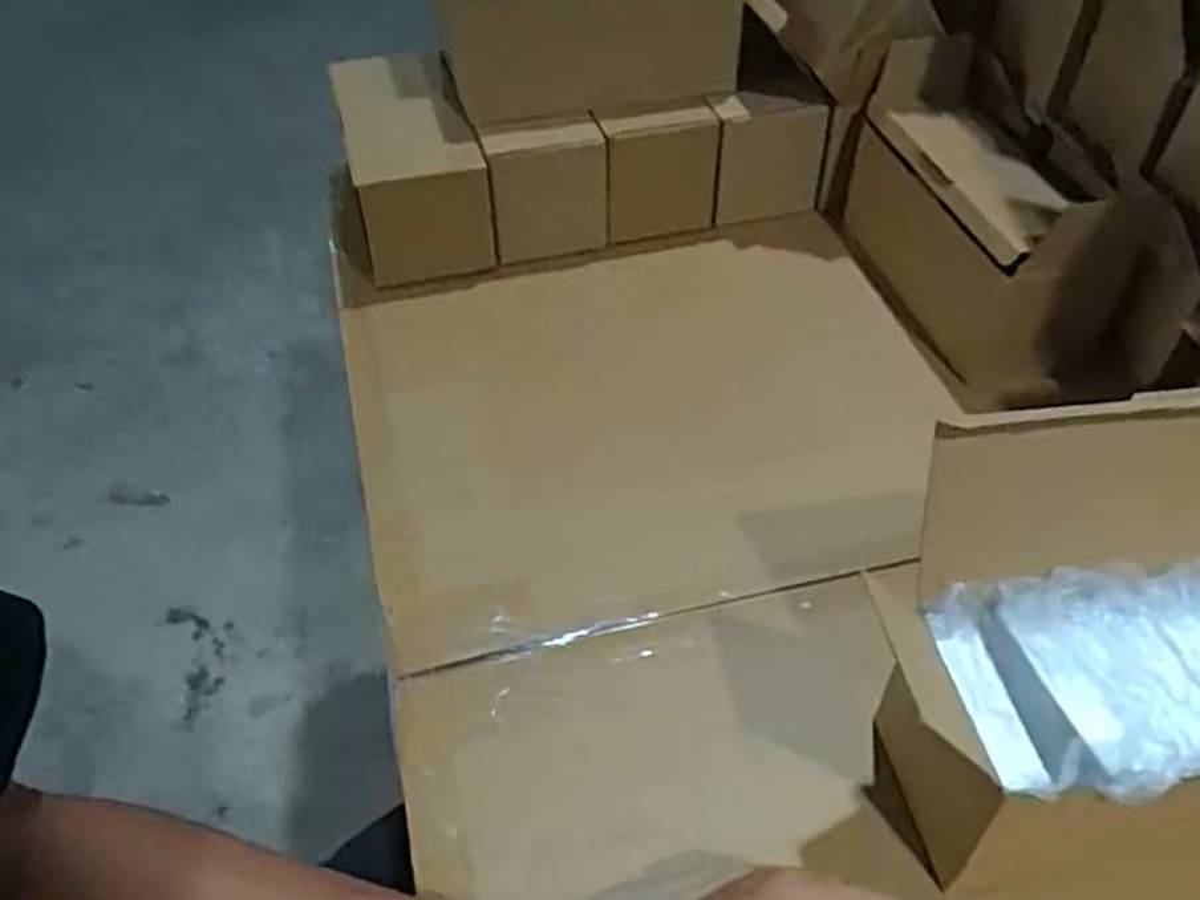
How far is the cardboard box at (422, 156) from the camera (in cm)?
79.2
